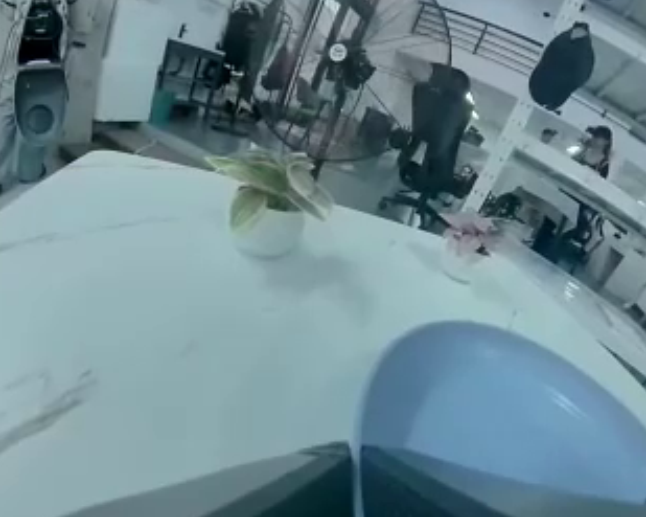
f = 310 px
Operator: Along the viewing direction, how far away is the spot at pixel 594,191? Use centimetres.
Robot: From where the picture was taken, the spot at pixel 594,191 is about 72.8 centimetres away.
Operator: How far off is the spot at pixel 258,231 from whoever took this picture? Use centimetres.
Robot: From the lens, the spot at pixel 258,231 is about 22.7 centimetres away.
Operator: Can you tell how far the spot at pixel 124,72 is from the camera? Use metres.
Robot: The range from the camera to the spot at pixel 124,72 is 2.139 metres.
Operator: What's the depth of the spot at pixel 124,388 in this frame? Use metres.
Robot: In camera coordinates, the spot at pixel 124,388 has a depth of 0.115 metres.
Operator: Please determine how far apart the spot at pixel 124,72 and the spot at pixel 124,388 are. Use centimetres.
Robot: From the spot at pixel 124,72 to the spot at pixel 124,388 it is 293.4 centimetres.
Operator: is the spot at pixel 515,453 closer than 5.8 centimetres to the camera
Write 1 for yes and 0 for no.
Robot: 0
